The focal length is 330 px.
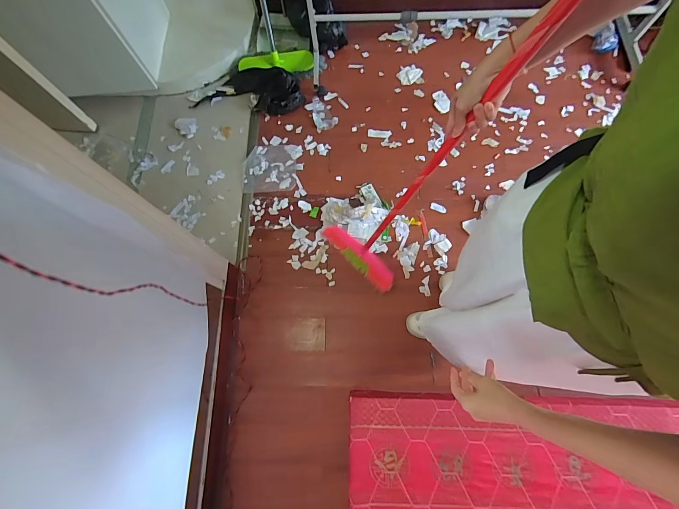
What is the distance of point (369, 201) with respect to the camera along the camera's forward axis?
1342 mm

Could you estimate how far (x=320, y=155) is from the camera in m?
1.456

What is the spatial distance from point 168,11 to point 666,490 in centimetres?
195.6

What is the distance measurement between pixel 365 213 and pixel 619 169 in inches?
43.22

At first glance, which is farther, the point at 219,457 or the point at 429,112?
the point at 429,112

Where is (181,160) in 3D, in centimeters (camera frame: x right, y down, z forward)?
(-69.9, -41.3, 145.2)

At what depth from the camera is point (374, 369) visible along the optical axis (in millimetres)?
1233

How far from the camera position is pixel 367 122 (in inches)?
58.90

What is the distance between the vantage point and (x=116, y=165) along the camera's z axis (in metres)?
1.482

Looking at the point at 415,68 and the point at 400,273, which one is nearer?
the point at 400,273

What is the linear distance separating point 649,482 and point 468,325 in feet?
1.337

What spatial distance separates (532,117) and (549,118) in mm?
78

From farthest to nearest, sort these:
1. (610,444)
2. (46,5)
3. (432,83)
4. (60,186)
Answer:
(432,83) → (46,5) → (60,186) → (610,444)

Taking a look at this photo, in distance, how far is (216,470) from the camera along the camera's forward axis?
44.30 inches

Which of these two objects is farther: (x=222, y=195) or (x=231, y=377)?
(x=222, y=195)

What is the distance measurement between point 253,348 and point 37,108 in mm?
1264

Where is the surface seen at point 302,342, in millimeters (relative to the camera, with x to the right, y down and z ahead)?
(-143, 338, 1263)

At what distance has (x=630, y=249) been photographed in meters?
0.245

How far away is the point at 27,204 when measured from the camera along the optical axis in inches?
18.98

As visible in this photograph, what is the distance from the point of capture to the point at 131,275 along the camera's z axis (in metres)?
0.714

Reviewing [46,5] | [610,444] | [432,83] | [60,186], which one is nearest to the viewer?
[610,444]

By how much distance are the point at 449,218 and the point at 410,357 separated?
58.5 centimetres

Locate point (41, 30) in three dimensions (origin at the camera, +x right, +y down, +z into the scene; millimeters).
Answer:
(-1078, -811, 1191)
